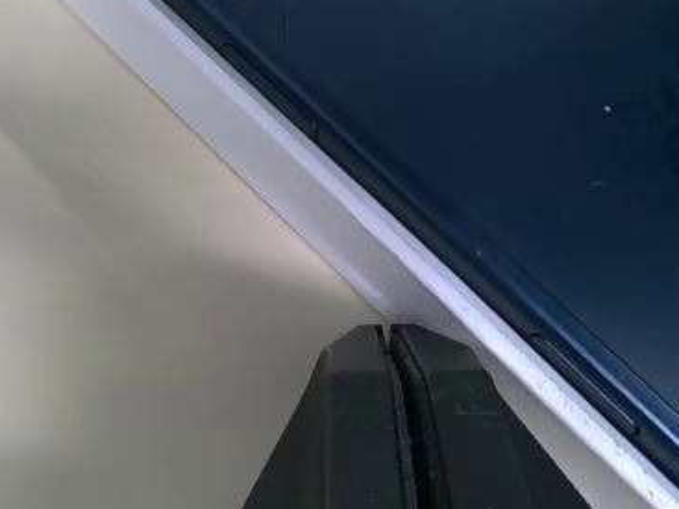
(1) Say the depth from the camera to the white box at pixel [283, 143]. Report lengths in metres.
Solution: Depth: 0.093 metres.
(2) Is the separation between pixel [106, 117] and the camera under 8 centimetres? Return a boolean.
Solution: false
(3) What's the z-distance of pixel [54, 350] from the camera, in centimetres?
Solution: Pixel [54, 350] sits about 9.5 centimetres away.
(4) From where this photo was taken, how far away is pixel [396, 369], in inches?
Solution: 3.1 inches, roughly.
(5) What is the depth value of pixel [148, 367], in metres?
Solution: I'd say 0.096 metres.
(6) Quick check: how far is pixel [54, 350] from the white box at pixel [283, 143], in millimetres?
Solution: About 41 millimetres.
